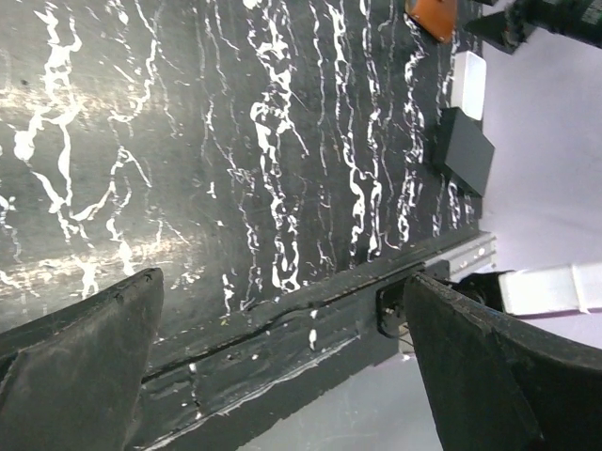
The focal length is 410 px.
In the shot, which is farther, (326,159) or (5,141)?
(326,159)

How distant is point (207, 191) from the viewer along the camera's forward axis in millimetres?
394

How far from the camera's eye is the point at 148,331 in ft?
0.439

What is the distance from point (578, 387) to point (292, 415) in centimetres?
48.8

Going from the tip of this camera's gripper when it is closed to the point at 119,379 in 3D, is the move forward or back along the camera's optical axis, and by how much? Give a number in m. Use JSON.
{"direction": "back", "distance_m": 0.039}

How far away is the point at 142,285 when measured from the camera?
0.128 m

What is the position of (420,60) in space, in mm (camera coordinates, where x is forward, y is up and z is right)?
(623, 250, 182)

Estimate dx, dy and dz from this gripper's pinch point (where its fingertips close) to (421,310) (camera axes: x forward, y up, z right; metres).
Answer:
(-0.019, -0.008, 0.046)

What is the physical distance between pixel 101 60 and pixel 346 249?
1.161 ft

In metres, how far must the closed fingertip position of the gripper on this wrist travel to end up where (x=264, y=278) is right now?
0.308

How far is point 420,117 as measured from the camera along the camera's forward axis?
2.080 ft

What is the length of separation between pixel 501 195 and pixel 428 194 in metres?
0.236

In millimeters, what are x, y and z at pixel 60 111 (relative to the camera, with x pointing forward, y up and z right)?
(302, 87, -183)

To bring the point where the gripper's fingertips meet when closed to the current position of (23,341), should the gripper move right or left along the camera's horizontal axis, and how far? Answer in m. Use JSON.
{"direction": "left", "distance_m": 0.049}

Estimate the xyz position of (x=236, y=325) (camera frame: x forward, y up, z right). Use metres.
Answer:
(0.435, -0.108, -0.069)

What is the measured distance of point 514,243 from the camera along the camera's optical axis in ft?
2.671

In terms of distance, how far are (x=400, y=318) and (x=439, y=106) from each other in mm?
346

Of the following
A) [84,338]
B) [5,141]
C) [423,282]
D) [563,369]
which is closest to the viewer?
[563,369]

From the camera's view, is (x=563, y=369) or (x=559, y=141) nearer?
(x=563, y=369)

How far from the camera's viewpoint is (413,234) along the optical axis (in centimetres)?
65.1

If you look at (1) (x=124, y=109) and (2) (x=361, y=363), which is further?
(2) (x=361, y=363)

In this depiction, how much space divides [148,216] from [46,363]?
29.4 centimetres

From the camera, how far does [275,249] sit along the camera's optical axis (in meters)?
0.459

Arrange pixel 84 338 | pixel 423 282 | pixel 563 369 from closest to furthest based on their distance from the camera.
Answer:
pixel 563 369 → pixel 84 338 → pixel 423 282

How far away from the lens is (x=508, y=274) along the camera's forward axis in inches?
21.04

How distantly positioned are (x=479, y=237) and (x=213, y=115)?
62.0 centimetres

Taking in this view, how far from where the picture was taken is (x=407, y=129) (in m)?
0.613
